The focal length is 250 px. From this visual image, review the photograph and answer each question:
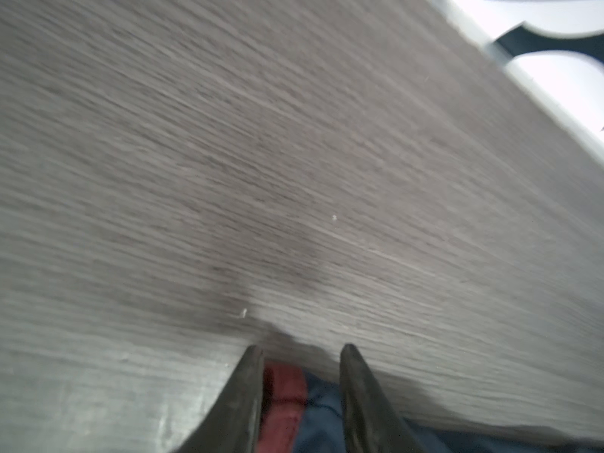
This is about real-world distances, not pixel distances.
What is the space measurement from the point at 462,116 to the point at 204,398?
0.186 meters

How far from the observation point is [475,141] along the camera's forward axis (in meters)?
0.149

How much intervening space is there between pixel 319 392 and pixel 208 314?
0.059 metres

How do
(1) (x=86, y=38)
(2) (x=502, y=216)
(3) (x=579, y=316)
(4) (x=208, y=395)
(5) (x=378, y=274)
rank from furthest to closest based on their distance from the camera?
(3) (x=579, y=316) > (2) (x=502, y=216) > (5) (x=378, y=274) > (4) (x=208, y=395) > (1) (x=86, y=38)

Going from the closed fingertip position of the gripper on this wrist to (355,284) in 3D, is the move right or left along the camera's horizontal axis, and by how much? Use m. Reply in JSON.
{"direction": "right", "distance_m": 0.029}

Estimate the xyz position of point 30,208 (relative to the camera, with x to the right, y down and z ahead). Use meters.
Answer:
(-0.091, -0.006, 0.082)

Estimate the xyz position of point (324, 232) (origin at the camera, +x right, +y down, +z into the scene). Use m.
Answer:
(0.010, 0.002, 0.118)

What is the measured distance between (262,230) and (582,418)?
0.282 m

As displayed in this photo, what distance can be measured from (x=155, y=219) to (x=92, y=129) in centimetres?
3.6

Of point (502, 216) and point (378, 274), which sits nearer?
point (378, 274)

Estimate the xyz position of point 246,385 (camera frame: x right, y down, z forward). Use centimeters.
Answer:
(-1.6, 4.2, 7.3)

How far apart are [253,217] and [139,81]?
0.063 metres

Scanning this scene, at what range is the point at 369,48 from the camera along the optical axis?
12.2 cm

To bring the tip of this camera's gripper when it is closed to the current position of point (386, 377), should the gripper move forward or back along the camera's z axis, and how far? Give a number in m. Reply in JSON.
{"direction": "forward", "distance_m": 0.041}

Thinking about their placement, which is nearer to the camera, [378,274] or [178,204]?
[178,204]

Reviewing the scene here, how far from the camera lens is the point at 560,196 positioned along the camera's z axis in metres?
0.178

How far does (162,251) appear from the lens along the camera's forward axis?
96mm

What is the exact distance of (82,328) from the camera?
0.294 ft

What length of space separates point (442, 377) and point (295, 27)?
0.615 feet

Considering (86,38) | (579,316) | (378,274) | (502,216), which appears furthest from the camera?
(579,316)

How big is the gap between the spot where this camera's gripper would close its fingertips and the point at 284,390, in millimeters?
18

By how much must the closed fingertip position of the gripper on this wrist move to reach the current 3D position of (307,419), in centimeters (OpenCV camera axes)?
(0.5, 2.8, 1.4)

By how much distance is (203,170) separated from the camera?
0.099 meters

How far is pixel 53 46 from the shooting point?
8.1 cm

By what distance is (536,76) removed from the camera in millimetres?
168

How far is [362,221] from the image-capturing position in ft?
0.410

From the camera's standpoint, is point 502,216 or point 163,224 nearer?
point 163,224
